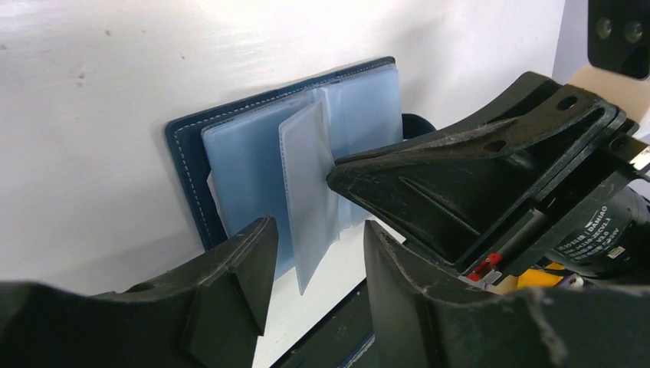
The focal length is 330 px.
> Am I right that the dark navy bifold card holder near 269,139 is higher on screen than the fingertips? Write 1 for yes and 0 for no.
1
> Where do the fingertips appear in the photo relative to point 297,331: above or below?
above
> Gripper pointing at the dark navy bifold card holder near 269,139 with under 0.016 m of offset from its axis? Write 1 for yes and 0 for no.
0
